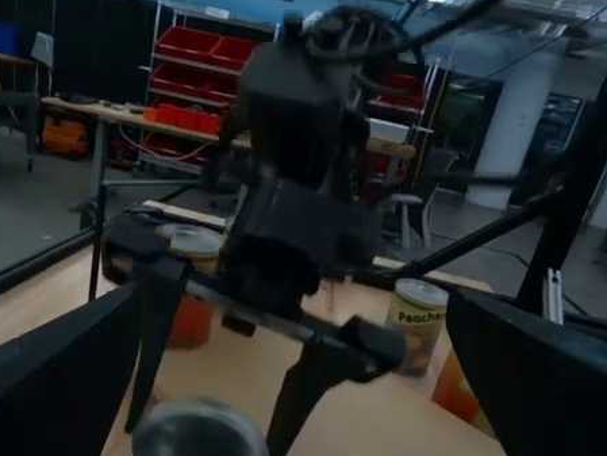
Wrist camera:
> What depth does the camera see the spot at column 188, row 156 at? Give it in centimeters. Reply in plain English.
Relative to the camera, the spot at column 188, row 156 sits at a depth of 352.4 cm.
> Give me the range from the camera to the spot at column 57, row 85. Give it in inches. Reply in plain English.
The distance between the lens and the spot at column 57, row 85 is 147.4 in.
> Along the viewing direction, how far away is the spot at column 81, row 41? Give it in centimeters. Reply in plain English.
In camera coordinates, the spot at column 81, row 41 has a depth of 376.3 cm.
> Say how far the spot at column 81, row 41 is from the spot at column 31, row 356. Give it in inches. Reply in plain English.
The vector from the spot at column 81, row 41 to the spot at column 31, row 356 has a length of 177.6 in.
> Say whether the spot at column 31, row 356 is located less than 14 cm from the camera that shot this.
Yep
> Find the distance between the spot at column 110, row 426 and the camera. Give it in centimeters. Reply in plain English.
The estimated depth of the spot at column 110, row 426 from the camera is 8.5 cm.
